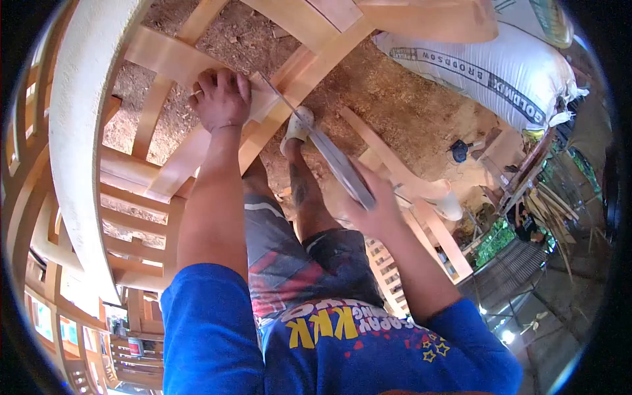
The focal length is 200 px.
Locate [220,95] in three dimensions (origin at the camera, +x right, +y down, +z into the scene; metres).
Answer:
(-0.169, -0.173, 0.307)

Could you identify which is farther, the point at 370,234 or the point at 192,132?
the point at 192,132

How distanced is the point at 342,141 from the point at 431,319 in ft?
3.281

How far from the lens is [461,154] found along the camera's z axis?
147.7cm

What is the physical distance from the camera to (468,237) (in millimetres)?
4322

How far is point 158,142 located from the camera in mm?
684

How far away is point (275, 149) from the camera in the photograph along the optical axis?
0.992 meters

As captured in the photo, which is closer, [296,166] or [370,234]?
[370,234]

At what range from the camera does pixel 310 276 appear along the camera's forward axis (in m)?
0.443

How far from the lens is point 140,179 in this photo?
1.207ft

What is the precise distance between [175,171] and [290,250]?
1.136 feet

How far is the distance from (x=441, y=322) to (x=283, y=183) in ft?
3.429

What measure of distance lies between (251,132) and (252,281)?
1.120 ft

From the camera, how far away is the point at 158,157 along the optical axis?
0.736 metres

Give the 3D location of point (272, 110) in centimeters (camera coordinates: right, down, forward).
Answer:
(-9.4, -18.0, 41.9)

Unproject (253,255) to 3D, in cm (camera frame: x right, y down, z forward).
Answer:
(-13.5, 14.4, 42.1)

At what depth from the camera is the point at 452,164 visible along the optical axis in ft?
5.897

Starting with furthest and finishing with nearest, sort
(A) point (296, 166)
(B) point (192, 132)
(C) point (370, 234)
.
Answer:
(A) point (296, 166) > (B) point (192, 132) > (C) point (370, 234)

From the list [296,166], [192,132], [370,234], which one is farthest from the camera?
[296,166]

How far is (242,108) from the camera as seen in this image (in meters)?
0.342

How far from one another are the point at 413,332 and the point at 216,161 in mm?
361

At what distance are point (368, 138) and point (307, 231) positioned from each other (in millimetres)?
441
